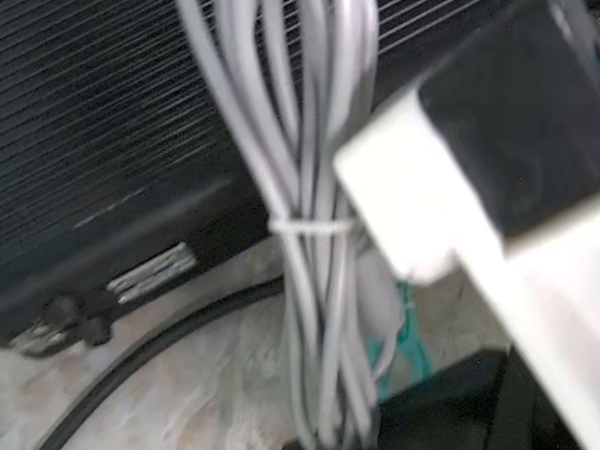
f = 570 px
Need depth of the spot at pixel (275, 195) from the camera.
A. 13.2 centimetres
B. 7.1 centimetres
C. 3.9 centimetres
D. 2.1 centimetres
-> A. 13.2 centimetres
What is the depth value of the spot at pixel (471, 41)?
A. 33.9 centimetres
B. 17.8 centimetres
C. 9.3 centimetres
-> C. 9.3 centimetres
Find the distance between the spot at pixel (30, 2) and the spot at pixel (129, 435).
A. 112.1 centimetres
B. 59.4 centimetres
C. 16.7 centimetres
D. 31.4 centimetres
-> C. 16.7 centimetres
